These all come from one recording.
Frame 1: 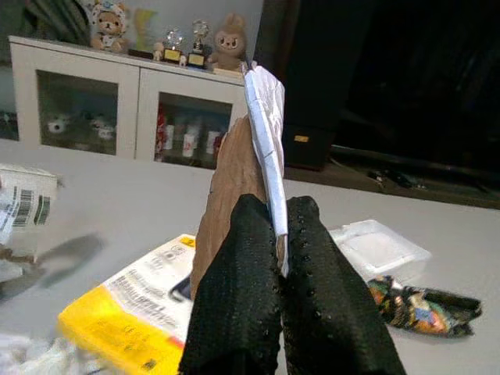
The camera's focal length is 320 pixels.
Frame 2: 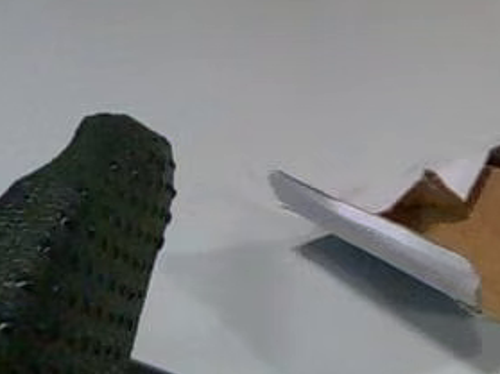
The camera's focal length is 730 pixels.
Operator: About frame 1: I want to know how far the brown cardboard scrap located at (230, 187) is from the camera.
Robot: about 12.4 centimetres
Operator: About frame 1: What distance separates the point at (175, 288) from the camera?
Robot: about 29.6 centimetres
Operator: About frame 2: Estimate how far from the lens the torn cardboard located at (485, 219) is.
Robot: about 30.3 centimetres
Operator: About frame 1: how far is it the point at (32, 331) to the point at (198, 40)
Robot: about 116.0 centimetres
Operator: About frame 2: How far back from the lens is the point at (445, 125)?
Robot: about 41.6 centimetres
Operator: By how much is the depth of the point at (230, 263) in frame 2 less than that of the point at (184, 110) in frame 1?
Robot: 72.3 centimetres
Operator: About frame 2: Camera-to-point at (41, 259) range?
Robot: about 7.0 centimetres
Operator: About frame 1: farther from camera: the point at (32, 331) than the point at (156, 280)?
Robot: no
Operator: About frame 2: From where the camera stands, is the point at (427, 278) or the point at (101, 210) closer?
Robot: the point at (101, 210)
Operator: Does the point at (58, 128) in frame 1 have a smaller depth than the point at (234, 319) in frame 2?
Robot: no
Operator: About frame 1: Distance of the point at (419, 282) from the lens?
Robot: about 42.9 centimetres
